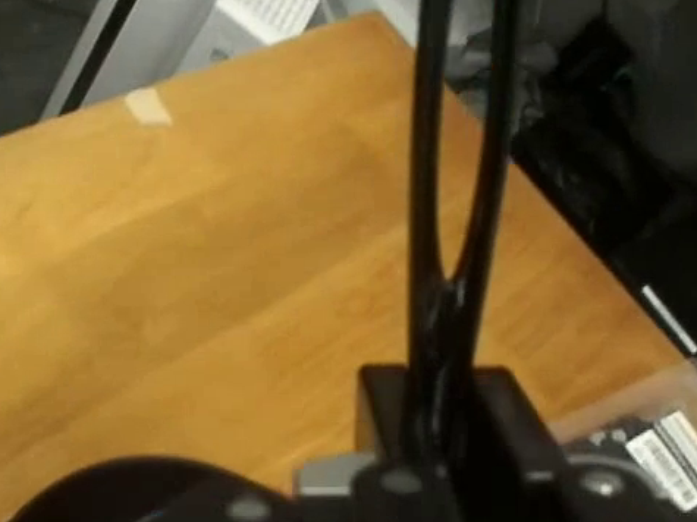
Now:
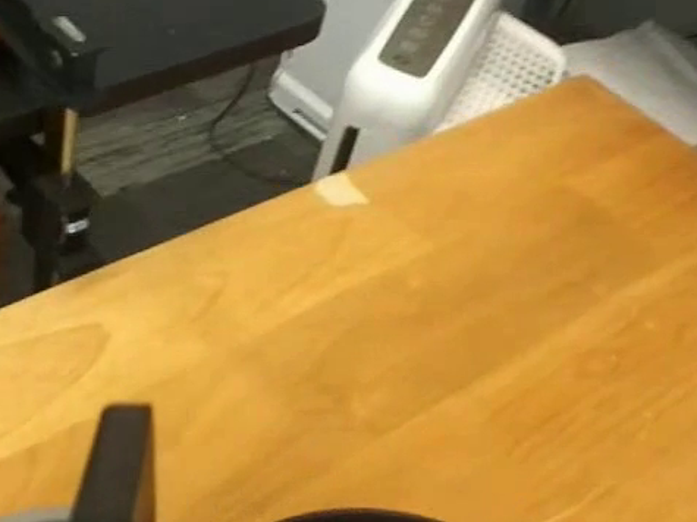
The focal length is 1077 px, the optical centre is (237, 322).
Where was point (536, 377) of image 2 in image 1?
[304, 317]
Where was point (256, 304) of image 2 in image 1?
[62, 221]
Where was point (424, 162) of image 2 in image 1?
[227, 84]
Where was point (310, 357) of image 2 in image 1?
[110, 281]
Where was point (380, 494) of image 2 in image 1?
[166, 420]
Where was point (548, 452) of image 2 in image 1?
[306, 389]
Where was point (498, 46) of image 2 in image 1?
out of view
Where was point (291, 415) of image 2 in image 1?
[89, 339]
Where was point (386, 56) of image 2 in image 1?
out of view
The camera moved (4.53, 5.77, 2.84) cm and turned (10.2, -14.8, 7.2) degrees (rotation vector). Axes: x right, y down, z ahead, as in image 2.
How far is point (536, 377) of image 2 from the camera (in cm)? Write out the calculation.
Match in image 1: (304, 317)
Lens distortion: small
Without the rotation = (304, 317) rotated by (-10.2, 14.8, -7.2) degrees = (609, 489)
Disparity in y = 489 − 377 = 112 px
Pixels from centre = 489 − 322 = 167 px
Depth = (focal length × move down − pixels from centre × move ahead) ÷ disparity = (1077 × 5.77 − 167 × 2.84) ÷ 112 = (6214.29 − 474.28) ÷ 112 = 5740.01 ÷ 112 = 51.3 cm
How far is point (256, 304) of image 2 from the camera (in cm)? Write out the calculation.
Match in image 1: (62, 221)
Lens distortion: small
Without the rotation = (62, 221) rotated by (-10.2, 14.8, -7.2) degrees = (343, 419)
Disparity in y = 419 − 304 = 115 px
Pixels from centre = 419 − 322 = 97 px
Depth = (focal length × move down − pixels from centre × move ahead) ÷ disparity = (1077 × 5.77 − 97 × 2.84) ÷ 115 = (6214.29 − 275.48) ÷ 115 = 5938.81 ÷ 115 = 51.6 cm
